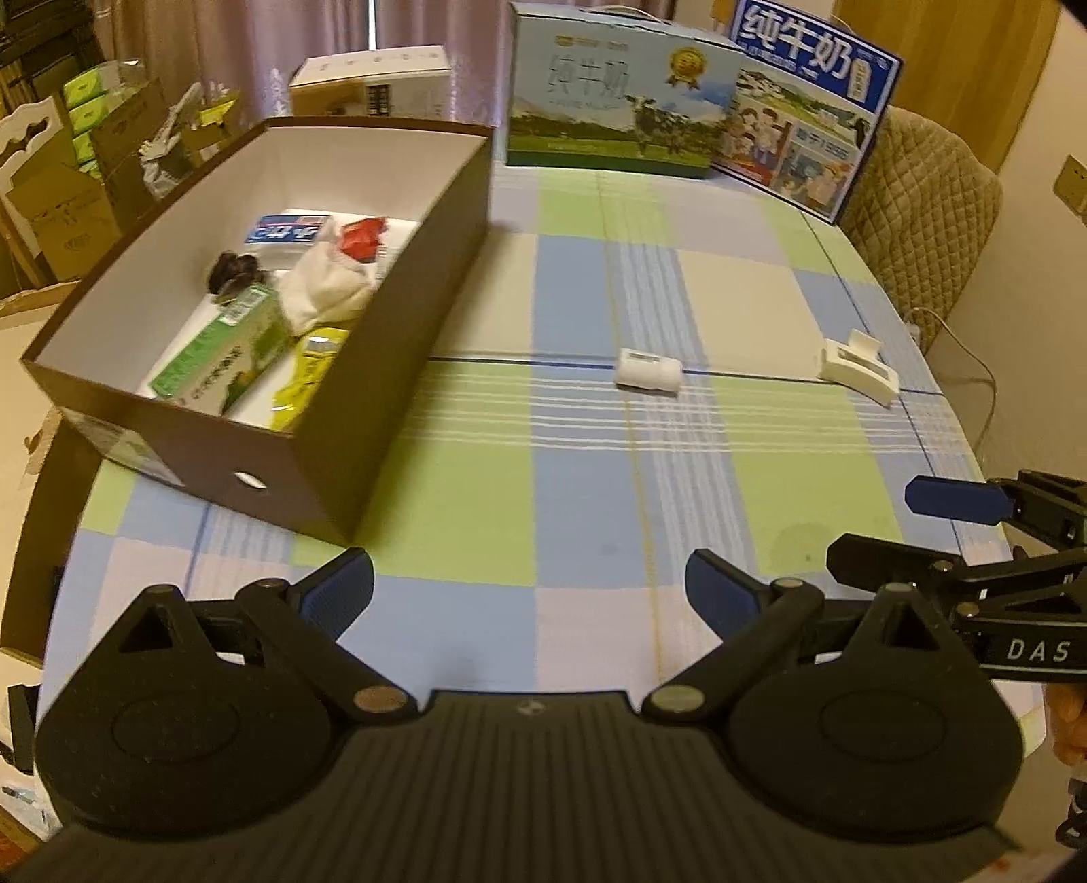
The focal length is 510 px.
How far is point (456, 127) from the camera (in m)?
0.391
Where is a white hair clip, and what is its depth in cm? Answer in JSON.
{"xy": [857, 365], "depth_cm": 39.6}
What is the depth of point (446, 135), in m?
0.398
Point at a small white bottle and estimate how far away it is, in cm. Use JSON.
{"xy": [649, 371], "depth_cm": 37.2}
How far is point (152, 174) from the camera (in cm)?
75.0
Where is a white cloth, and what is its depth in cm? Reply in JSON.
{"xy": [326, 291], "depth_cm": 35.2}
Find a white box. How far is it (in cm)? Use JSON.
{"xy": [373, 77], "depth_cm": 43.5}
